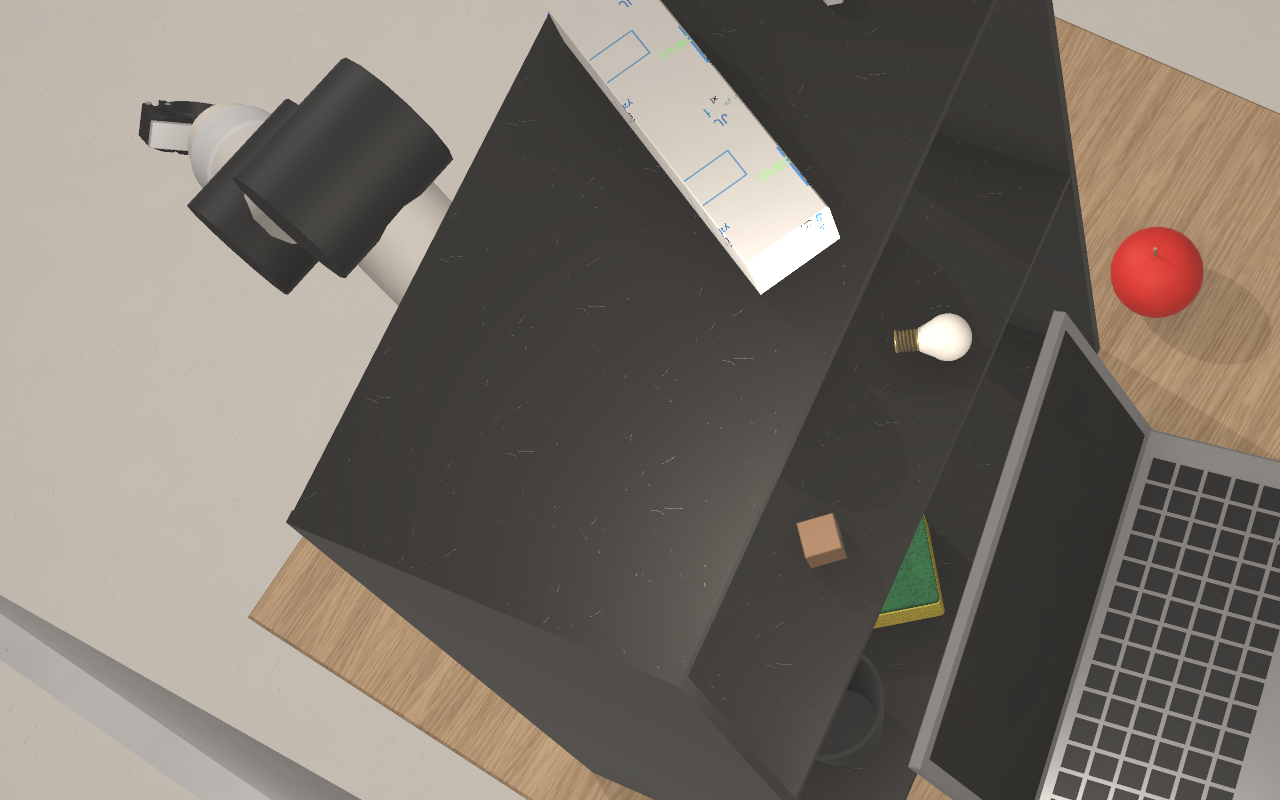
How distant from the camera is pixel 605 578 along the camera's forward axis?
1.025 m

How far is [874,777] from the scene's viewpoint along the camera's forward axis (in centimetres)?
153.5

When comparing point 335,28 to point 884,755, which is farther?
point 335,28

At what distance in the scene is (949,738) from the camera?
1.371m

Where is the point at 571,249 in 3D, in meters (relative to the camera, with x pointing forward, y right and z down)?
(1.090, -0.033, -0.072)

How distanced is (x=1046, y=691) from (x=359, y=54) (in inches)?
67.56

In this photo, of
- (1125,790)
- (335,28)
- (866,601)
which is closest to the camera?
(866,601)

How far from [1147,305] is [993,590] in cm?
29.0

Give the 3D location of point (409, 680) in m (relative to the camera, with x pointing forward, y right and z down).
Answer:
(1.648, -0.168, 0.204)

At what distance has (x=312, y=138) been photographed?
52.85 inches

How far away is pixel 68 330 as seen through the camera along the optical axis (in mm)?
2898

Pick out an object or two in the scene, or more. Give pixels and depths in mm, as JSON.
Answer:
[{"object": "box", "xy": [700, 134], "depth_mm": 1056}, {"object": "laptop", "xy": [1113, 611], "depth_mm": 1531}]

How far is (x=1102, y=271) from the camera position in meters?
1.634

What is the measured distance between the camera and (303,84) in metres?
2.948

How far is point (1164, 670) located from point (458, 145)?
155.2 centimetres

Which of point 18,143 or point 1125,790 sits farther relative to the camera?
point 18,143

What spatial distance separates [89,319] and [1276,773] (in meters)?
1.845

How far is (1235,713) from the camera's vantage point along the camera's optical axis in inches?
58.55
